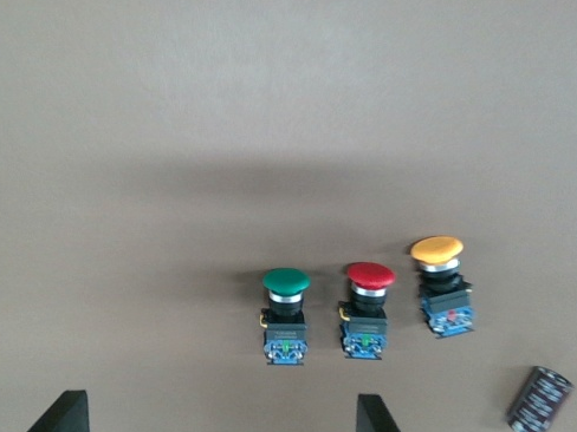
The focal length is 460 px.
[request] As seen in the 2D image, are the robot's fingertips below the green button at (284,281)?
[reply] Yes
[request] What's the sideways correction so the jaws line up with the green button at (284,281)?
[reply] Right by 3.5 cm
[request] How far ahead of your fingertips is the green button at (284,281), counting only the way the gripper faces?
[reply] Approximately 21.7 cm
